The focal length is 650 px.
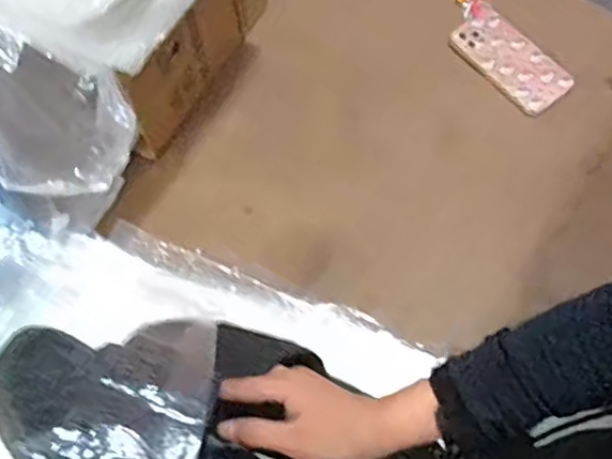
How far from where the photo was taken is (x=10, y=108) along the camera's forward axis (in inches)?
29.72

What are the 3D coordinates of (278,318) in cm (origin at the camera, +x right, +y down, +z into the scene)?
(-2.6, 9.0, 66.0)

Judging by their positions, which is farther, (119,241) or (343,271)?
(343,271)

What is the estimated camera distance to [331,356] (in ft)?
2.16

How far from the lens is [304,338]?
66.1cm

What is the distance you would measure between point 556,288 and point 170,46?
0.52m

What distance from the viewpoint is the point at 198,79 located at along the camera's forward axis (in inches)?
30.63

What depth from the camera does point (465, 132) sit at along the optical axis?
2.782 ft

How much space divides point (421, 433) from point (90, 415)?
0.22 m

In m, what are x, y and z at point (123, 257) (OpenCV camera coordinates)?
(-0.185, 0.028, 0.674)

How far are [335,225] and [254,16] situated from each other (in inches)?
11.51

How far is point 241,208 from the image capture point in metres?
0.78

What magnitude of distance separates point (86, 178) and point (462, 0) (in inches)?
20.99

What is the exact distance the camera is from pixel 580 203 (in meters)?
0.77

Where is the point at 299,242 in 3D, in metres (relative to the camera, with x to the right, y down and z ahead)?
(-0.006, 0.015, 0.768)

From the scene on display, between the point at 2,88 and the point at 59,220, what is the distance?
0.17 m

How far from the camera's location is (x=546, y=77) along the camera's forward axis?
0.79 meters

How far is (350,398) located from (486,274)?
0.36 m

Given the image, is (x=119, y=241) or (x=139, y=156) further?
(x=139, y=156)

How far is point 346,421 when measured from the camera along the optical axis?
45.1 centimetres
